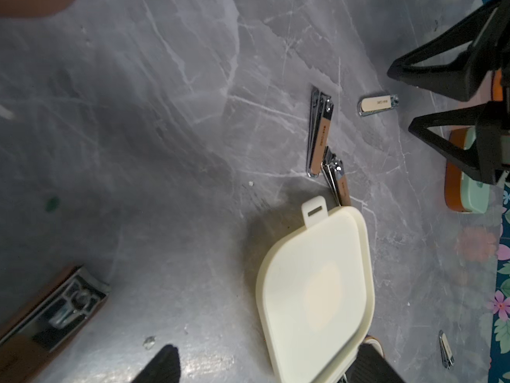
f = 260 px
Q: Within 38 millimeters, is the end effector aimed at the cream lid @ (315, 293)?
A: Nope
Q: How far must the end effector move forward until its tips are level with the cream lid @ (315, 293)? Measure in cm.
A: About 8 centimeters.
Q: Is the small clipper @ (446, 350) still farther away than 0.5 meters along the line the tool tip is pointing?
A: Nope
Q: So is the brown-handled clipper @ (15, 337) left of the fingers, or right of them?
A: Going by the photo, left.
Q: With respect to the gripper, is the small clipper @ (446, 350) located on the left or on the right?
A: Easy: right.
